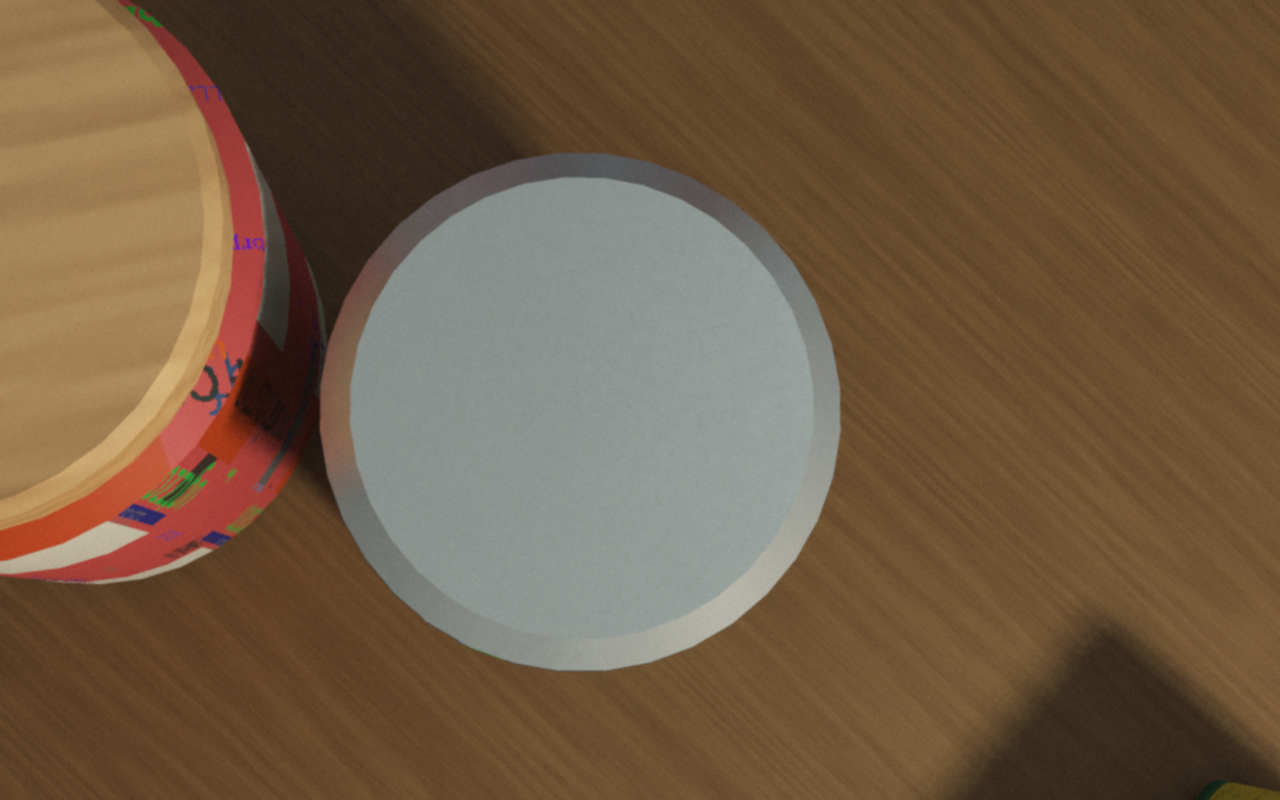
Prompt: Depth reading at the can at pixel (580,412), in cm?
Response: The z-distance from the camera to the can at pixel (580,412) is 27.5 centimetres.

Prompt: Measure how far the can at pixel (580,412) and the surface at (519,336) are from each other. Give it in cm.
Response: The real-world distance between the can at pixel (580,412) and the surface at (519,336) is approximately 1.2 centimetres.

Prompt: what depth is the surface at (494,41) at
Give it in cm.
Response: Measured from the camera, the surface at (494,41) is 40.4 centimetres away.

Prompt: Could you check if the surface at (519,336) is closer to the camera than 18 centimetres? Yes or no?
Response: No

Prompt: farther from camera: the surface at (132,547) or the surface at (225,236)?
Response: Between the surface at (132,547) and the surface at (225,236), the one lying at greater depth is the surface at (132,547).

